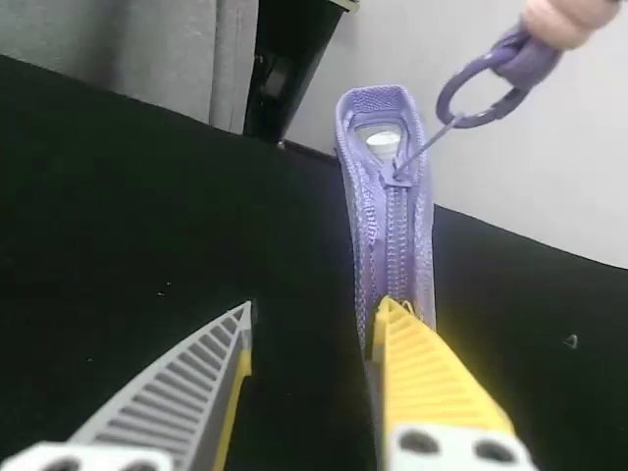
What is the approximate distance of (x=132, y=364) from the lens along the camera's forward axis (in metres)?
0.27

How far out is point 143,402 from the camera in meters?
0.09

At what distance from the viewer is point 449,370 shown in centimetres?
9.8

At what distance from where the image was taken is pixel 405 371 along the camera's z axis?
99 mm

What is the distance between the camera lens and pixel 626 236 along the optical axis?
0.86 metres

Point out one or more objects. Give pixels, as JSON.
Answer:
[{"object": "black desk", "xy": [119, 217]}]

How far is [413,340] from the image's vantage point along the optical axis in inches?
4.38

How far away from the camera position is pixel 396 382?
0.10 metres

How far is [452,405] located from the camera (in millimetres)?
87
